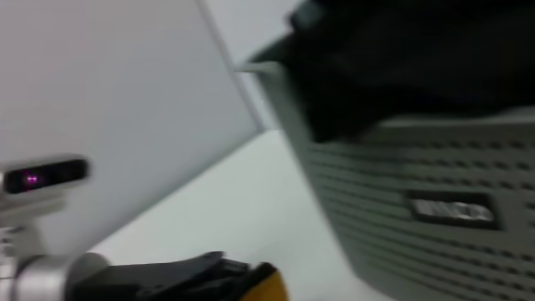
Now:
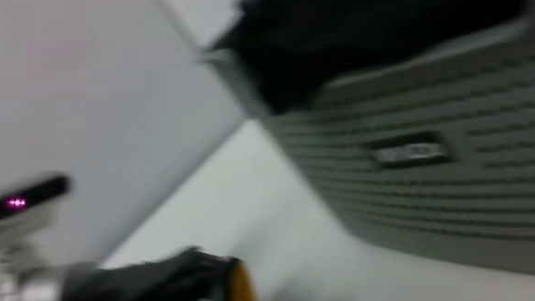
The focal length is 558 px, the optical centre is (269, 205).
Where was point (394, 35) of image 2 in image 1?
[470, 86]
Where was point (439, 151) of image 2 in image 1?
[484, 216]
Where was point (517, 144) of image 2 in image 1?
out of view
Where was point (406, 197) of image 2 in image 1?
[435, 255]
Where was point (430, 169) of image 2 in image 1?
[471, 232]
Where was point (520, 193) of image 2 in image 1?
out of view
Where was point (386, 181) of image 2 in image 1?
[417, 234]
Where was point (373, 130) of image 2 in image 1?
[418, 179]
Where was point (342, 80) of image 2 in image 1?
[399, 121]
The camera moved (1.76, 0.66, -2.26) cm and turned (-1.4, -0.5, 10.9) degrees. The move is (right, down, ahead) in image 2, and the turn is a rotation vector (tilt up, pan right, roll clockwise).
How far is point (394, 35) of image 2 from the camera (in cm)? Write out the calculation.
Match in image 1: (470, 86)
Lens distortion: small
With the camera's turn undone = (470, 86) rotated by (1.4, 0.5, -10.9) degrees = (449, 35)
Shift in x = 449 − 394 = 55 px
Pixels from centre = 449 − 269 = 180 px
Depth = (focal length × move right − pixels from centre × move ahead) ÷ shift = (558 × 1.76 − 180 × (-2.26)) ÷ 55 = (982.08 − (-406.8)) ÷ 55 = 1388.88 ÷ 55 = 25.3 cm
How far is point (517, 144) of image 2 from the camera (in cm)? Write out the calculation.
Match in image 1: out of view, so can't triangulate
Estimated depth ≈ 25.5 cm
